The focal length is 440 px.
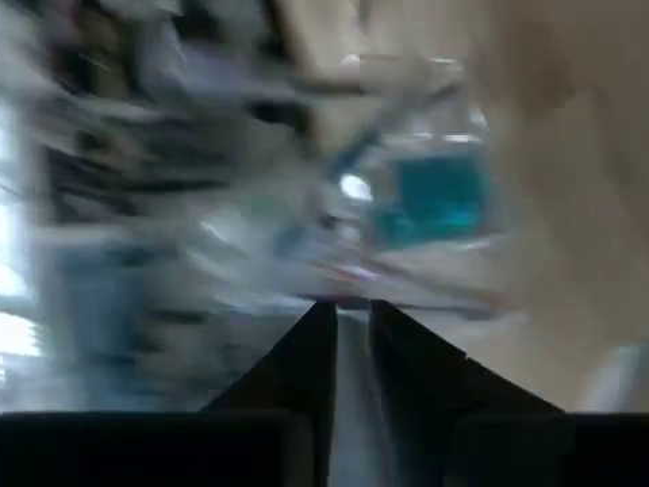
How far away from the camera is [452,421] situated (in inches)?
2.41

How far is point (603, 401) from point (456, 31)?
242mm

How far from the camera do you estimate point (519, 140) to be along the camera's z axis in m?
0.262

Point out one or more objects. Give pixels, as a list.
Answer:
- cup (433, 210)

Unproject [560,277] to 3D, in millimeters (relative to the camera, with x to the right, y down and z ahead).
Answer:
(135, 20, 251)

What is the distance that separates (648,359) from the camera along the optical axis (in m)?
0.215

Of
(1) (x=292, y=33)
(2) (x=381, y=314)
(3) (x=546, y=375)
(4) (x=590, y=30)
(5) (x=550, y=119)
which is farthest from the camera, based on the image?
(1) (x=292, y=33)

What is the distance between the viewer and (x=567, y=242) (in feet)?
0.803

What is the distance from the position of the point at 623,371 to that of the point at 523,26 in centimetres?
19.5

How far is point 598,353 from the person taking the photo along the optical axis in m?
0.237

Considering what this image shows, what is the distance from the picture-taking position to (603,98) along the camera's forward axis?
21.6cm

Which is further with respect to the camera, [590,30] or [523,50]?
[523,50]

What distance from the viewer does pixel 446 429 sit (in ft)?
0.206

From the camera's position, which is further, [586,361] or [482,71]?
[482,71]

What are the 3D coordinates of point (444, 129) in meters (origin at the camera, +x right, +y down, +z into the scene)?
(0.086, -0.082, 0.316)

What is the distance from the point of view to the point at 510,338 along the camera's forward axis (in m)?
0.290

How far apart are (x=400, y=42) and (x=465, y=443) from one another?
341 mm

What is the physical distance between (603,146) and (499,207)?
2.90 inches
